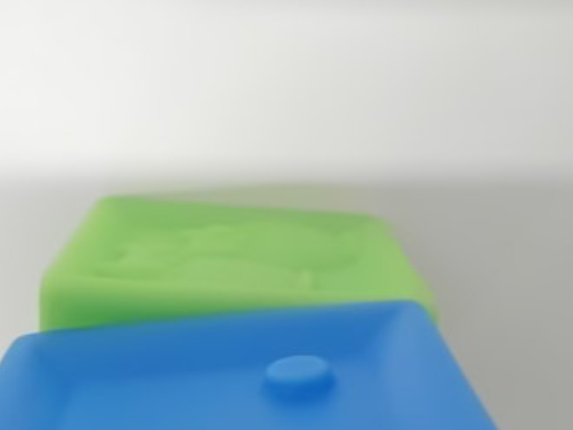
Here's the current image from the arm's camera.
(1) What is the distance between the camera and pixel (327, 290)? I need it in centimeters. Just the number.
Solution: 12.2
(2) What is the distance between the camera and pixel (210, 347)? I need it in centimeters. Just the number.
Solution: 10.9
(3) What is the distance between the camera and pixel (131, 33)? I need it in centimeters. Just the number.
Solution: 15.4
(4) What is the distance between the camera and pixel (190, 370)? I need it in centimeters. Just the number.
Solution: 10.5
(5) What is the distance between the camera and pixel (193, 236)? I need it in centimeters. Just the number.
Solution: 14.3
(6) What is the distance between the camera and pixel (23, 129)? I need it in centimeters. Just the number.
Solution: 15.6
